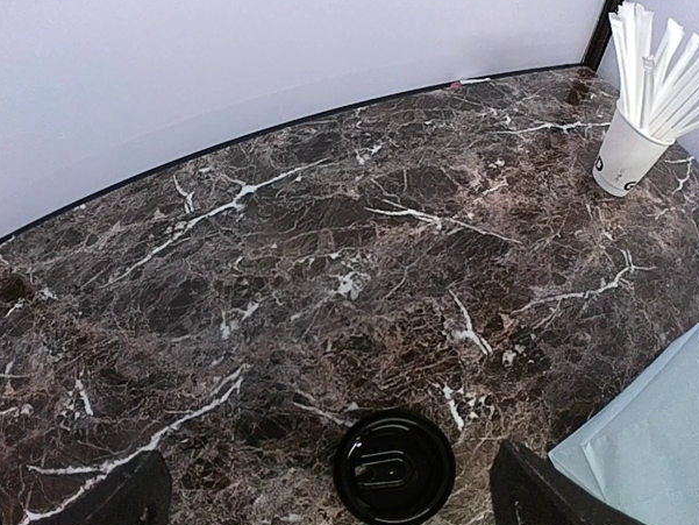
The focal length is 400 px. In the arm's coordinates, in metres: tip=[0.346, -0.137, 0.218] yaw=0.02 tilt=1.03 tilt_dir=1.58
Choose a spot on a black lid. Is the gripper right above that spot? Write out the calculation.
Black lid: at (393, 468)
Spot straight below the gripper: (329, 498)
Error right in the image ≈ 0.047 m
Error up in the image ≈ 0.021 m
Image right, in the arm's axes = (cos(yaw), sin(yaw)) = (cos(0.02), sin(0.02)) = (1.000, 0.020)
Image up, in the arm's axes = (-sin(yaw), cos(yaw)) = (-0.020, 1.000)
Move = error right * image right + error up * image up = 0.047 * (1.000, 0.020) + 0.021 * (-0.020, 1.000) = (0.047, 0.022) m
New position = tip + move = (0.346, -0.137) + (0.047, 0.022) = (0.393, -0.115) m
Distance to move = sqrt(0.047^2 + 0.022^2) = 0.052 m
Lined up (within 0.02 m)? 0.052 >= 0.02, so no
